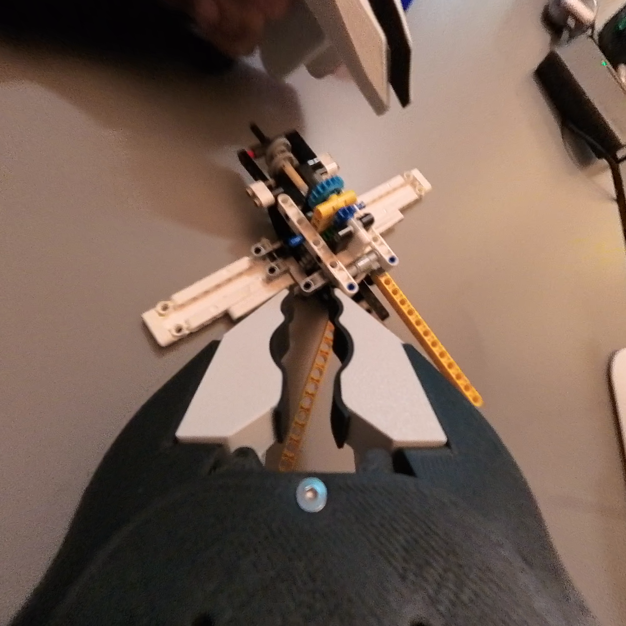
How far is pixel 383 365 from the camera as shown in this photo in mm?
84

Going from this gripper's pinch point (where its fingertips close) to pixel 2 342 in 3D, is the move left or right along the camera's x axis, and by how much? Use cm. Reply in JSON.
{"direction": "left", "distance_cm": 16.4}

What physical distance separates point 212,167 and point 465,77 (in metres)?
0.277

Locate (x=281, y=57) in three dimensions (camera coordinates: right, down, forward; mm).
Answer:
(-17, -136, 140)

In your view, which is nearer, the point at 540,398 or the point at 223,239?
the point at 223,239

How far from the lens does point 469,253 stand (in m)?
0.233

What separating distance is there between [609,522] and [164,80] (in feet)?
1.639

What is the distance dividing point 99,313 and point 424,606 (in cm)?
18.5

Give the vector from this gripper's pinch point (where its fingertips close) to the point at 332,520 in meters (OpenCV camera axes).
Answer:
(0.003, 0.051, -0.106)

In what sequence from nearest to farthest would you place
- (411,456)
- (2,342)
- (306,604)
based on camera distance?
1. (306,604)
2. (411,456)
3. (2,342)

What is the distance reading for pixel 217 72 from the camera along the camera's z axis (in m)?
0.197

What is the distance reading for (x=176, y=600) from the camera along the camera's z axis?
3.8 centimetres

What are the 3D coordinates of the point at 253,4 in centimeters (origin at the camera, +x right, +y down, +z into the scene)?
(-3.3, -16.9, 14.4)

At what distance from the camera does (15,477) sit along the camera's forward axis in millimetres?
131

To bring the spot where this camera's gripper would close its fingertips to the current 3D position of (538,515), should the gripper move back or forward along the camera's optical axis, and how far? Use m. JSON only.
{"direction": "back", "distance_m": 0.101}

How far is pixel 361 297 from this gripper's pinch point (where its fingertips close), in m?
0.036

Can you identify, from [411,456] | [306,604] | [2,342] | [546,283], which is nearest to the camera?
[306,604]

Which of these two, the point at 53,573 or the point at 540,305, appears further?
the point at 540,305

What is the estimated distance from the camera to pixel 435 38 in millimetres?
265

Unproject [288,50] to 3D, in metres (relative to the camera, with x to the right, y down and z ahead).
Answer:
(-0.013, -0.136, 0.136)

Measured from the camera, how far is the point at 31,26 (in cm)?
16.7

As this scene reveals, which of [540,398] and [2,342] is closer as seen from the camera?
[2,342]

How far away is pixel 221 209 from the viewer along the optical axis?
18.1 cm

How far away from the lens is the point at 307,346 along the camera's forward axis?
18.2 cm

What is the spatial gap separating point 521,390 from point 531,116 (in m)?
0.292

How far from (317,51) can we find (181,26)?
14.4 cm

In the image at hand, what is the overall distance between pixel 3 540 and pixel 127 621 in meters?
0.166
